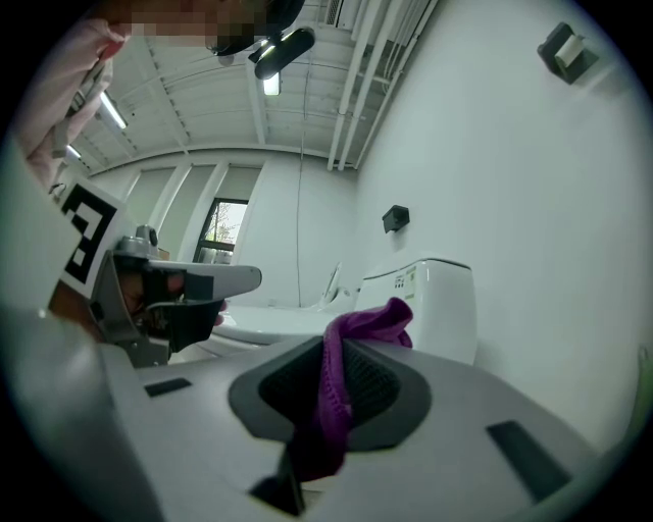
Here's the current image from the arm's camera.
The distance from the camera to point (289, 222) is 1991 mm.
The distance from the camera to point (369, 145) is 1842 mm.
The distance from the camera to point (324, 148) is 2246 mm.
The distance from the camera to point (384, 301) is 431 mm.
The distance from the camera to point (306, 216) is 2052 mm.
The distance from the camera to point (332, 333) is 99 mm.
